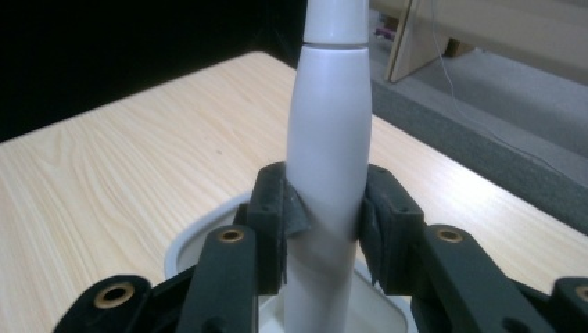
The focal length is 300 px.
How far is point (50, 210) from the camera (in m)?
0.296
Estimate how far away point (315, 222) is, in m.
0.090
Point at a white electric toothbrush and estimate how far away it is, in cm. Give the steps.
Position in the image: (329, 129)
Edges: (286, 163), (366, 169)
Apparent size = sqrt((366 - 286)^2 + (169 - 163)^2) = 80 px
Physical size: about 2.3 cm
Distance from the camera = focal length * physical size / apparent size = 300 * 2.3 / 80 = 8.6 cm
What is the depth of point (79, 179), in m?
0.323
